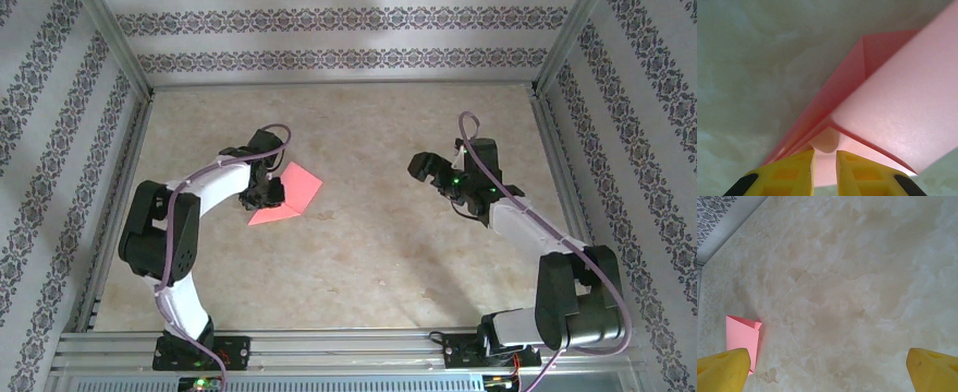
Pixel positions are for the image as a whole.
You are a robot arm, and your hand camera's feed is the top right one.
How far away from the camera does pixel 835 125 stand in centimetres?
10.1

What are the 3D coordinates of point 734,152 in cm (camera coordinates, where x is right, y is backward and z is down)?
(-6.3, -11.0, 3.6)

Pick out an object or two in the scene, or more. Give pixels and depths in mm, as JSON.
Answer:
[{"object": "paper", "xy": [901, 102], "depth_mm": 100}]

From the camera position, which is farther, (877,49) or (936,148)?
(936,148)

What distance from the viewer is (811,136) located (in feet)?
0.33

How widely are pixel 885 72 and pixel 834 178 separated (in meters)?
0.08

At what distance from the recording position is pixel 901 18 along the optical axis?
0.309ft

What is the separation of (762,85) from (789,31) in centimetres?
3.7

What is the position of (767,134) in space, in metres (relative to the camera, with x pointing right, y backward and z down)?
(-0.039, -0.108, 0.024)

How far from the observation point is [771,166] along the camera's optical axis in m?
0.07

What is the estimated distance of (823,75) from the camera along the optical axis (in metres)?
0.10

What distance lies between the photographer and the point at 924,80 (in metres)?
0.10

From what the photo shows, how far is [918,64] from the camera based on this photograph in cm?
9.4

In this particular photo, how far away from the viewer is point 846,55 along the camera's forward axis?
98 millimetres

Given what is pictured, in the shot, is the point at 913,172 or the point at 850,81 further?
the point at 913,172

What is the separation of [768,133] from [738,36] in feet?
0.21
